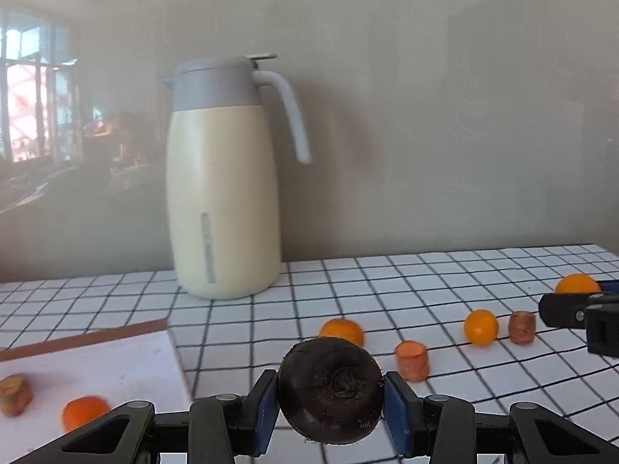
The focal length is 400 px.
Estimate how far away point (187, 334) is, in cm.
38.5
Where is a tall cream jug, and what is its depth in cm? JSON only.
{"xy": [223, 177], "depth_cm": 40.0}
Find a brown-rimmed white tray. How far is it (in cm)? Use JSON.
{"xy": [118, 364], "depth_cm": 30.4}
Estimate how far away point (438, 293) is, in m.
0.465
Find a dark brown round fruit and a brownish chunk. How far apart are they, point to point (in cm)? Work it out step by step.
Dark brown round fruit: pixel (333, 375), depth: about 13.7 cm
Brownish chunk: pixel (521, 328), depth: about 35.1 cm
Difference in the image plane: about 18.0 cm
Depth difference = 35.1 - 13.7 = 21.4 cm
Total distance = sqrt(difference in the image plane^2 + depth difference^2) = sqrt(18.0^2 + 21.4^2) = 28.0 cm
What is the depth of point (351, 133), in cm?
53.4
